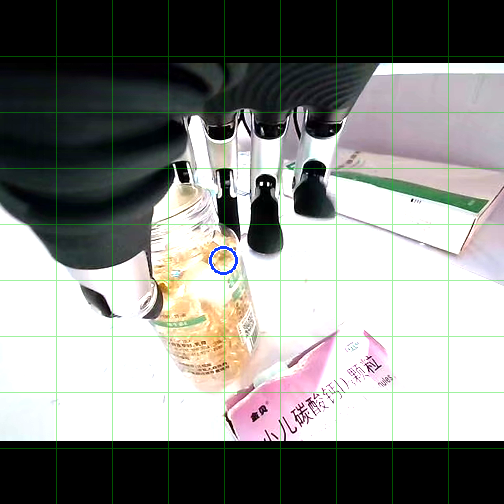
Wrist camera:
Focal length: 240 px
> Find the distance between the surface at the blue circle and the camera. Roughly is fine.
approximately 12 cm
